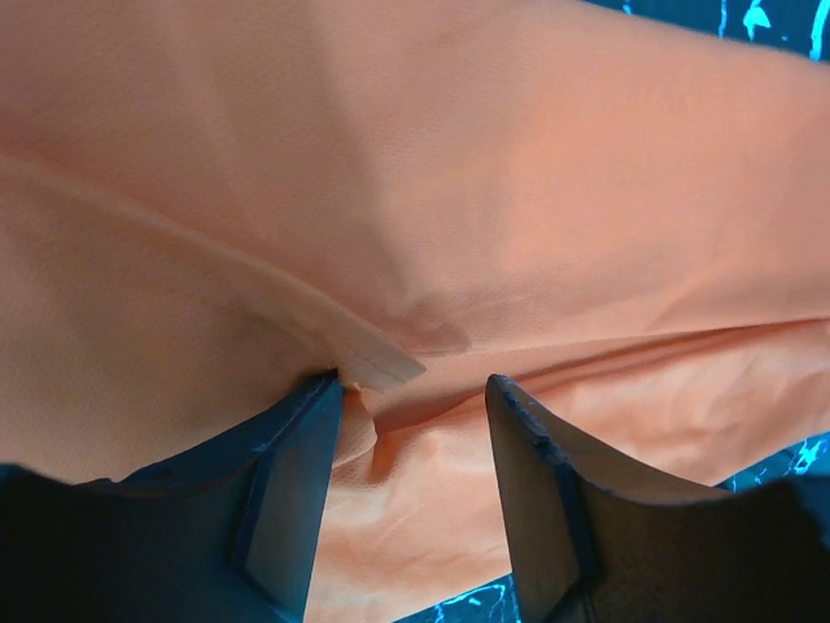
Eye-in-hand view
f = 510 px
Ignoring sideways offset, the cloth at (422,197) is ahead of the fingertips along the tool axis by 3.5 centimeters.
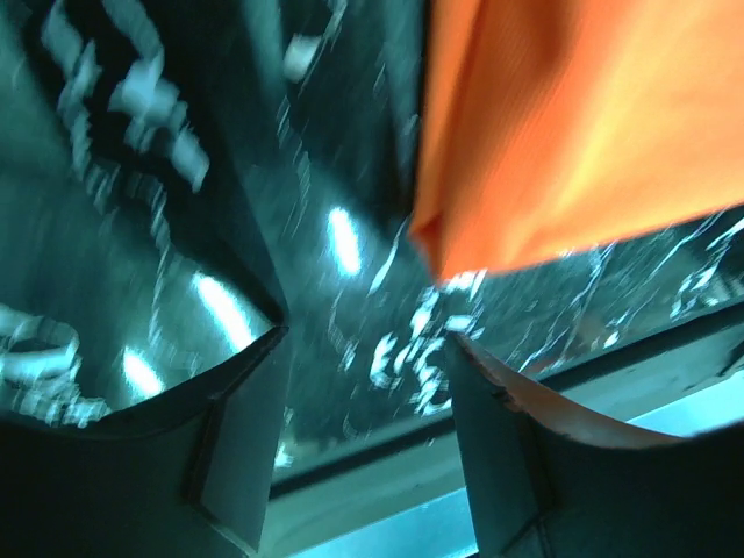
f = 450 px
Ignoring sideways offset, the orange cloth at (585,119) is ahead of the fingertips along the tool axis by 0.9 centimeters.
